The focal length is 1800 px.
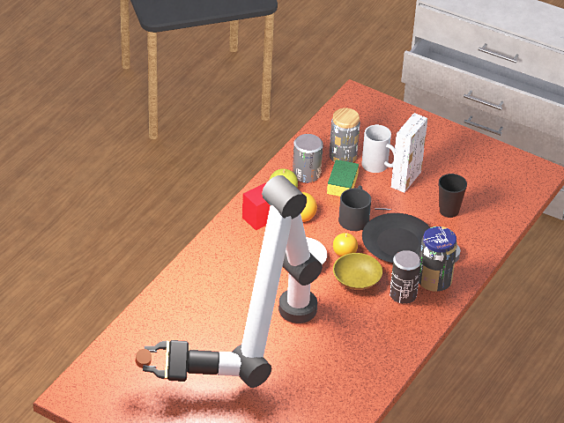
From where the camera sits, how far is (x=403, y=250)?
445.0 centimetres

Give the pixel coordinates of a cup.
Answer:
(451, 194)

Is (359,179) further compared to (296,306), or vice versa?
(359,179)

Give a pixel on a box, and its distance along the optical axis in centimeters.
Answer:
(409, 152), 452.4 centimeters

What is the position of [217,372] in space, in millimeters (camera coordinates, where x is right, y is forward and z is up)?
(-145, 4018, -359)

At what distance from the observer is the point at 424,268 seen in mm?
4315

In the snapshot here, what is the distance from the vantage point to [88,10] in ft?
20.82

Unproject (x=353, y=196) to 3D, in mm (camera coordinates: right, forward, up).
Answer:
(180, 4522, 37)

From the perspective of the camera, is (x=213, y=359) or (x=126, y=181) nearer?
(x=213, y=359)

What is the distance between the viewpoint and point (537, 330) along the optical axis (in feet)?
17.31

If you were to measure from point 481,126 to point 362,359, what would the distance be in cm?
146.7

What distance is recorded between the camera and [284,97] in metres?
6.03

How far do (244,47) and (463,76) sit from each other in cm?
110.5

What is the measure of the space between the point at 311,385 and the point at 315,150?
70.7 centimetres

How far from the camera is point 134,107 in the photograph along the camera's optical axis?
5.96 metres

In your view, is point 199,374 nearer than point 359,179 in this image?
Yes

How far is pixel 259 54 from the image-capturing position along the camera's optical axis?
6197mm

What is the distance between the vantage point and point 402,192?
4.61 m

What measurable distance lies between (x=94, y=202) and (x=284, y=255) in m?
1.72
